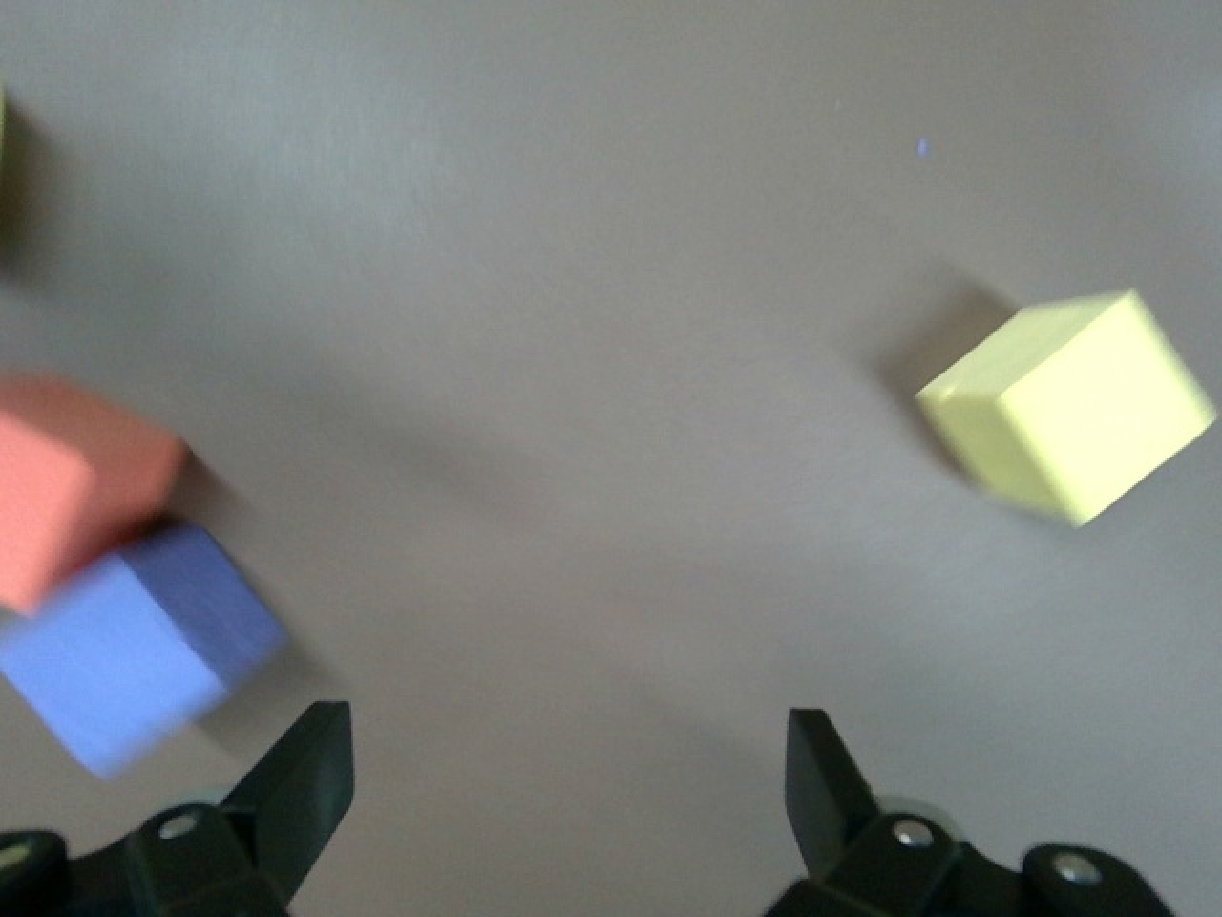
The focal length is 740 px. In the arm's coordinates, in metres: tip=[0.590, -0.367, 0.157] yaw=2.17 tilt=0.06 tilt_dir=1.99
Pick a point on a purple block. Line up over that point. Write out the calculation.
Purple block: at (146, 640)
Going straight down, the gripper lands at: (572, 572)
Offset right in the picture ≈ -0.153 m
Offset up in the picture ≈ -0.007 m
Picture right, in the arm's axes = (cos(yaw), sin(yaw)) = (cos(2.17), sin(2.17)) = (-0.564, 0.826)
Picture up, in the arm's axes = (-sin(yaw), cos(yaw)) = (-0.826, -0.564)
Move = offset right * picture right + offset up * picture up = -0.153 * (-0.564, 0.826) + (-0.007) * (-0.826, -0.564) = (0.092, -0.122) m
Target = tip + move = (0.590, -0.367) + (0.092, -0.122) = (0.682, -0.489) m
Distance to move = sqrt(0.092^2 + (-0.122)^2) = 0.153 m
Lined up already (within 0.02 m)? 0.153 >= 0.02, so no
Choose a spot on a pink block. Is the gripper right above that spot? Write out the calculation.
Pink block: at (86, 469)
Going straight down, the gripper lands at: (572, 572)
Offset right in the picture ≈ -0.166 m
Offset up in the picture ≈ 0.055 m
Picture right, in the arm's axes = (cos(yaw), sin(yaw)) = (cos(2.17), sin(2.17)) = (-0.564, 0.826)
Picture up, in the arm's axes = (-sin(yaw), cos(yaw)) = (-0.826, -0.564)
Move = offset right * picture right + offset up * picture up = -0.166 * (-0.564, 0.826) + 0.055 * (-0.826, -0.564) = (0.048, -0.168) m
Target = tip + move = (0.590, -0.367) + (0.048, -0.168) = (0.638, -0.535) m
Distance to move = sqrt(0.048^2 + (-0.168)^2) = 0.175 m
Lined up (within 0.02 m)? 0.175 >= 0.02, so no
